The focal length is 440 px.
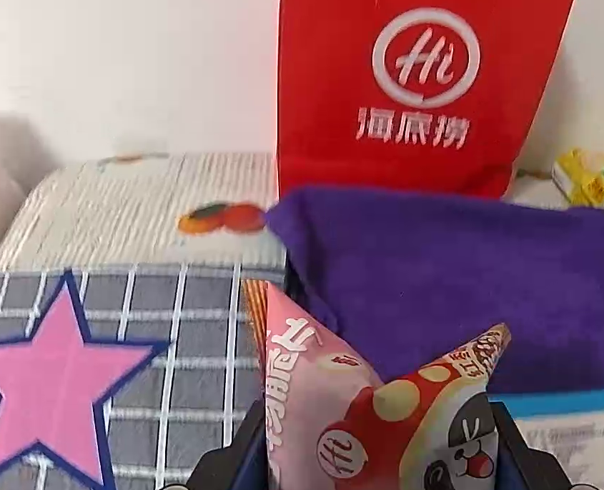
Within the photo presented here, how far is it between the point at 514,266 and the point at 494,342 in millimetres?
279

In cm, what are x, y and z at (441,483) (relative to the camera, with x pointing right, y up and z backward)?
(3.0, -5.4, -8.6)

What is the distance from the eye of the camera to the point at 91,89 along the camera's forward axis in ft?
1.413

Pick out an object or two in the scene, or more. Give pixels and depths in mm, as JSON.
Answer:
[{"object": "checked bed cover", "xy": [156, 367], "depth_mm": 282}, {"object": "pink triangular snack packet", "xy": [364, 431], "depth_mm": 91}, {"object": "red paper bag", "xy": [421, 60], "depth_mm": 312}, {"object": "purple towel", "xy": [478, 281], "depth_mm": 341}]

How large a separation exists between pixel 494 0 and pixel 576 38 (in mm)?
216

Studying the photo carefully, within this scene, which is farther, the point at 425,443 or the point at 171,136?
the point at 171,136

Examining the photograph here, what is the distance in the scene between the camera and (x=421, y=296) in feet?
1.079

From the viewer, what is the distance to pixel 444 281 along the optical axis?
13.40 inches

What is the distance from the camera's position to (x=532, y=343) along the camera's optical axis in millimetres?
295

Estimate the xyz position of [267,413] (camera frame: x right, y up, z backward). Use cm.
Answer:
(-0.9, -4.0, -10.0)

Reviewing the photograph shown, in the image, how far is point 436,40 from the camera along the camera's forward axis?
29.9 cm

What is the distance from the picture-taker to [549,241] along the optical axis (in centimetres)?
36.6

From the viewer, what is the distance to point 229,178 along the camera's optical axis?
1.477 ft

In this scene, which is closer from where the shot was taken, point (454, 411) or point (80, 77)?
point (454, 411)

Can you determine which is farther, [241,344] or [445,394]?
[241,344]

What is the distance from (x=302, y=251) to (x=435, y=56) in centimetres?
18.2

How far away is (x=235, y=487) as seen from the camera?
0.075 metres

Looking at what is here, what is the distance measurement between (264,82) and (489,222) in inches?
10.55
